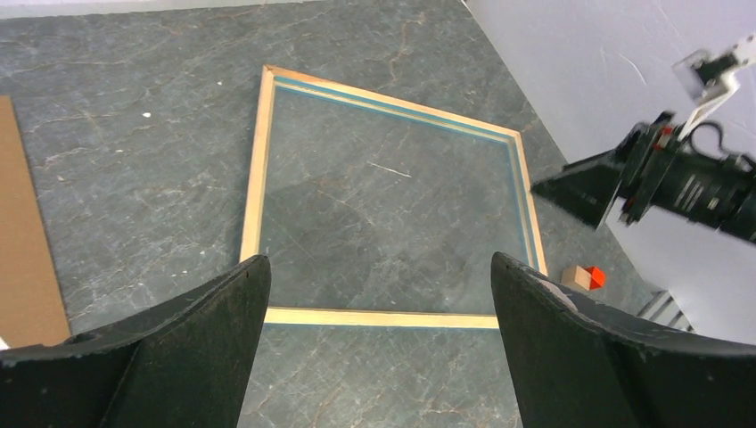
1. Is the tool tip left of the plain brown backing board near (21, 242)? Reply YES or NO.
NO.
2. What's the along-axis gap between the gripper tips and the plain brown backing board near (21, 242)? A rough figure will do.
Roughly 13 cm.
